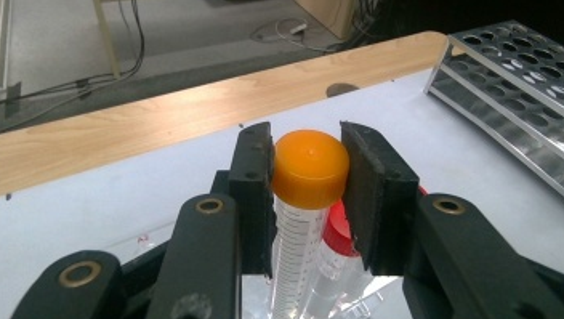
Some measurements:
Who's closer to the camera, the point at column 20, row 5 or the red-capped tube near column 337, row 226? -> red-capped tube near column 337, row 226
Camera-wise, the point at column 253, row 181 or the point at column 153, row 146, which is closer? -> point at column 253, row 181
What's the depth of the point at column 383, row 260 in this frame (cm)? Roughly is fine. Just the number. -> 8
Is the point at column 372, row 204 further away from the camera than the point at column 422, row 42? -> no
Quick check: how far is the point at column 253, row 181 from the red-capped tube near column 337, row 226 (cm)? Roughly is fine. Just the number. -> 4
